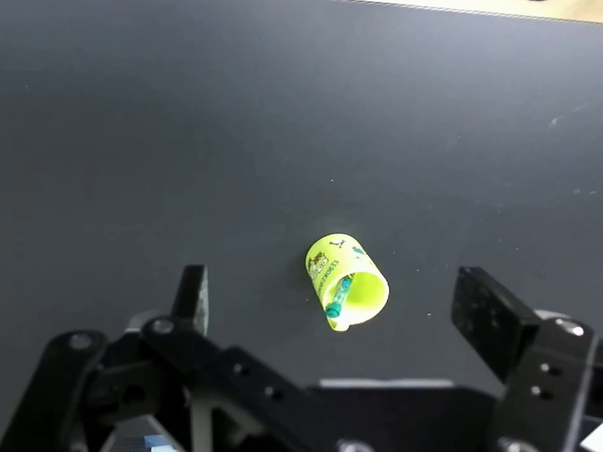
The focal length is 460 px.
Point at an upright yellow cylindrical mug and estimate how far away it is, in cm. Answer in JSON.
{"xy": [327, 258], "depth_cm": 60.3}
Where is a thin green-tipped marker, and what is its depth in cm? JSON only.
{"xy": [340, 295], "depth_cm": 58.8}
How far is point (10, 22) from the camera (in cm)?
47.4
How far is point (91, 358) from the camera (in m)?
0.102
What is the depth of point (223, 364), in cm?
9.4
